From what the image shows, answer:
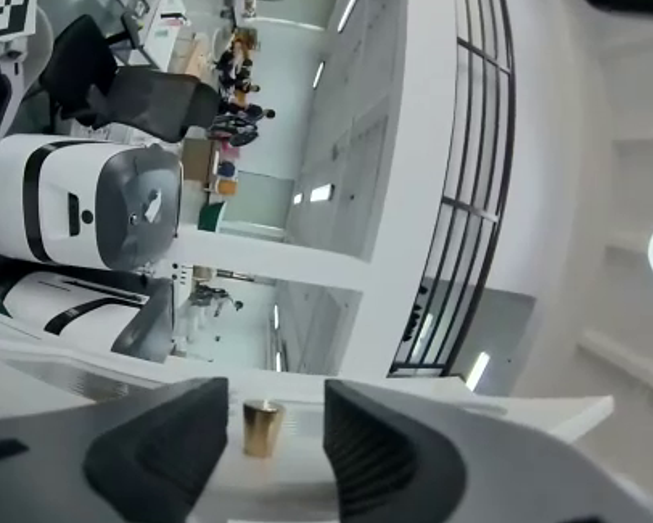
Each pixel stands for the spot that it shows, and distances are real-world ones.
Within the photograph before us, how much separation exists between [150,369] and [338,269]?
1.490m

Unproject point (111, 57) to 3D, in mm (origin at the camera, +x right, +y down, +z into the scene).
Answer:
(-1217, -1253, 828)

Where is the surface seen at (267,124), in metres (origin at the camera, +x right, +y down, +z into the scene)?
(-1.420, -3.570, 5.676)

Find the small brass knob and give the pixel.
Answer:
(262,425)

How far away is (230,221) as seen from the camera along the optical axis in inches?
249.95

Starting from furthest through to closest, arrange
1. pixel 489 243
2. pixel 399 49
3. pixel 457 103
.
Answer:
pixel 489 243 → pixel 457 103 → pixel 399 49

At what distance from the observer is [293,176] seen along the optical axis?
632.4cm

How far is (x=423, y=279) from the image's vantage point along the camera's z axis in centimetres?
217.3

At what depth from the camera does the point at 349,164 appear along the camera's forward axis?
296.6cm

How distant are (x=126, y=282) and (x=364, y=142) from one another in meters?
2.844

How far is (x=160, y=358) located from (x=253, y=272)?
2.672ft

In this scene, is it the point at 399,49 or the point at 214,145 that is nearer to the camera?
the point at 399,49

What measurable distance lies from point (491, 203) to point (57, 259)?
309.6 cm

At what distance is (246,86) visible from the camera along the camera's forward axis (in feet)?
16.575

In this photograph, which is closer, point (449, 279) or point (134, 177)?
point (134, 177)

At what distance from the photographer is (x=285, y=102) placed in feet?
18.270

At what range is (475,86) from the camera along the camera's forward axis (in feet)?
6.115

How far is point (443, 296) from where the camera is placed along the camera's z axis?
2.240 m
